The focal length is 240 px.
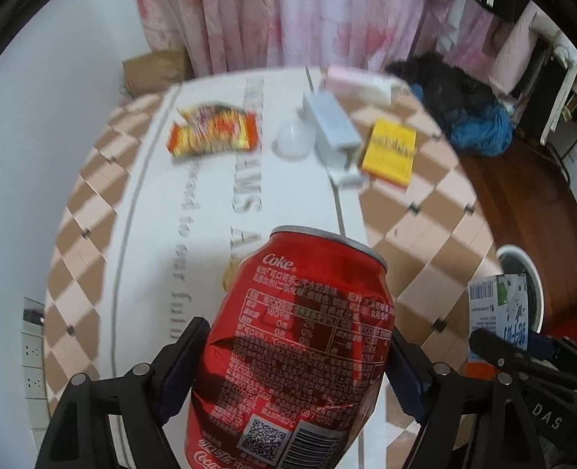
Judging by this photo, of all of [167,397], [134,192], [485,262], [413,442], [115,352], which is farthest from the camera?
[134,192]

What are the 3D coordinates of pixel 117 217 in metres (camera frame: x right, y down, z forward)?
(-0.195, -0.024, 0.230)

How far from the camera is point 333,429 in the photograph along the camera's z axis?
60 mm

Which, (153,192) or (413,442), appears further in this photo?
(153,192)

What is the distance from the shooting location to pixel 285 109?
0.973 ft

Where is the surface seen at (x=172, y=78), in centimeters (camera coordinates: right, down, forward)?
(-48.3, -66.8, 78.6)

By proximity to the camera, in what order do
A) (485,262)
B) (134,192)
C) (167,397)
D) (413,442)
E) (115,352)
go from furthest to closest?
(134,192) > (485,262) > (115,352) > (413,442) > (167,397)

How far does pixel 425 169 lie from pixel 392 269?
0.140 m

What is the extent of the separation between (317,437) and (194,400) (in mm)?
49

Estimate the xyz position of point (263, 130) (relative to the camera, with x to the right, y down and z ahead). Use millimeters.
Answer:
(-30, -126, 276)

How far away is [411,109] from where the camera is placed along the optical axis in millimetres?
304

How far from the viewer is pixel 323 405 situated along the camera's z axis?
0.063m

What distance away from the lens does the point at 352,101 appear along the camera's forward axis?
0.306 meters

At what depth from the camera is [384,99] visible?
0.291m

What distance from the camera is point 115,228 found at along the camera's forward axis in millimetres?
223

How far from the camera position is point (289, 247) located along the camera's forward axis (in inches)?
3.48

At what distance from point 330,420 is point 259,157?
0.808 feet

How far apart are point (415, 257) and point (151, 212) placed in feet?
0.878

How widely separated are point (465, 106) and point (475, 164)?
0.309 m

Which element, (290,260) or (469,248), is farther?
(469,248)

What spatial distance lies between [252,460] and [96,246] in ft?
0.881

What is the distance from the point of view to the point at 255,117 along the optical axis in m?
0.289

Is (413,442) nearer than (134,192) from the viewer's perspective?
Yes
